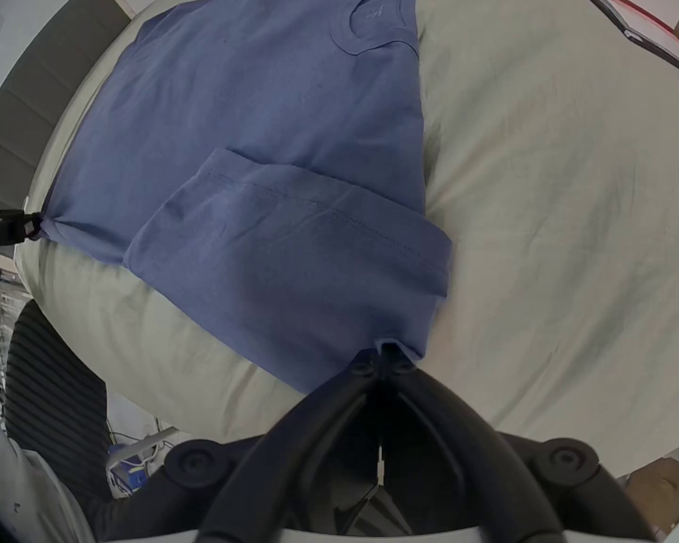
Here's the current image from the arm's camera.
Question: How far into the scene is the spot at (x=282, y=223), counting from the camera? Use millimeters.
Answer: 155 millimeters

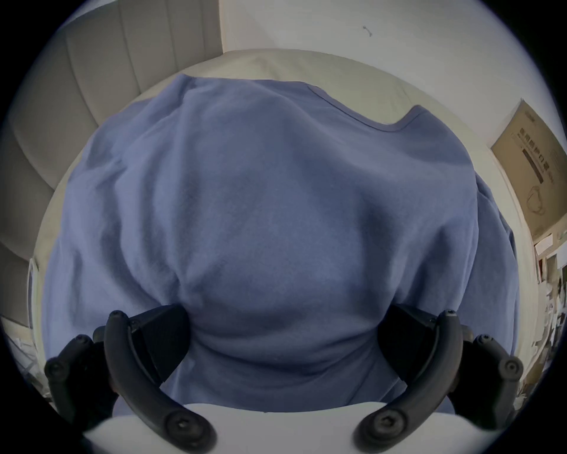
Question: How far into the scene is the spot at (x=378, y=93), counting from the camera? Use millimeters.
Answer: 161 millimeters

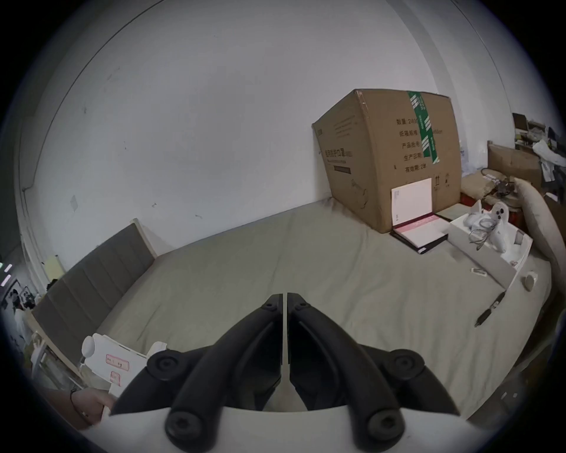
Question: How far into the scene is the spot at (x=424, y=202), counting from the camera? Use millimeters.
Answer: 489 millimeters

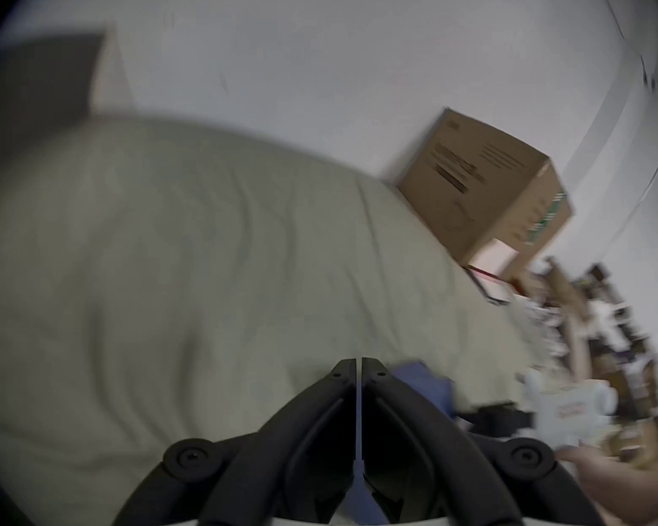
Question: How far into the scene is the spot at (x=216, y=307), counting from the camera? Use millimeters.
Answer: 268 millimeters

